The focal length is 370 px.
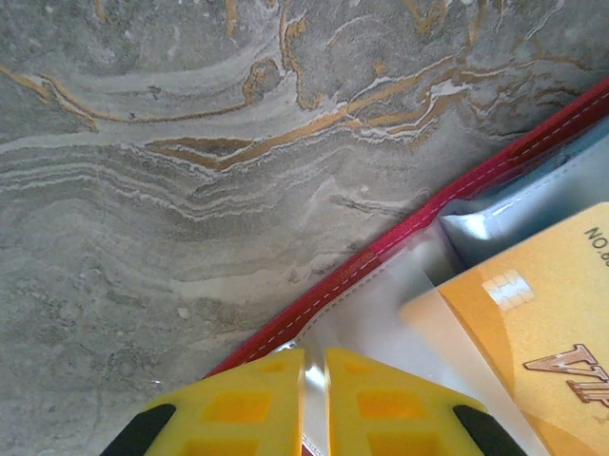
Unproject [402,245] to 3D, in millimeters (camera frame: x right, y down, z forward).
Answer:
(24, 5, 98)

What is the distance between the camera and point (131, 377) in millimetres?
90

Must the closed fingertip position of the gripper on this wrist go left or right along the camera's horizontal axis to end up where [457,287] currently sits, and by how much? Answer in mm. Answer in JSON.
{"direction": "right", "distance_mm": 34}

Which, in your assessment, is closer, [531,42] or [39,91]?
[39,91]

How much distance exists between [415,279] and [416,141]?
3.5 cm

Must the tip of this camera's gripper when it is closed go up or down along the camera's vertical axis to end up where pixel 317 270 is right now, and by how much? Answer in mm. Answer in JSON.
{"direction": "up", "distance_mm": 24}

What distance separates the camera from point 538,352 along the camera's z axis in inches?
3.66

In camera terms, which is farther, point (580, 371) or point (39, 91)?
point (580, 371)

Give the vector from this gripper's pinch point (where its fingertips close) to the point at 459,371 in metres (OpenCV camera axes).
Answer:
(0.039, 0.003, 0.006)

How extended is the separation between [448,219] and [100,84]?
83 millimetres

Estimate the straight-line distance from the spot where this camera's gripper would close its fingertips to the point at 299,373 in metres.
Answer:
0.019

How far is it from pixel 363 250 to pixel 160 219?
0.164ft

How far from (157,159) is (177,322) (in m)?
0.039

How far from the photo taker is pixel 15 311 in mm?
80

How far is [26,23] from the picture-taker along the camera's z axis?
0.069 metres

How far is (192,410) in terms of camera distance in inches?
2.43

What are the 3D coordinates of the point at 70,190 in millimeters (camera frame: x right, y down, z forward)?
(-50, -8, 77)

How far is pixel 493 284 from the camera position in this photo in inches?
3.39

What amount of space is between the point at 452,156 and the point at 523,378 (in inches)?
2.44

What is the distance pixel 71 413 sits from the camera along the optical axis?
0.088 m

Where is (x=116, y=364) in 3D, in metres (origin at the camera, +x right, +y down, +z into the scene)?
(-0.046, 0.032, 0.088)

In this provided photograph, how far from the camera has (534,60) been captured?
0.318ft

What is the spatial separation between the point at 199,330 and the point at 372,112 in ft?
0.222

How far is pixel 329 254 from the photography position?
9.5 cm

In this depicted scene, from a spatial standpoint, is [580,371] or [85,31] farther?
[580,371]
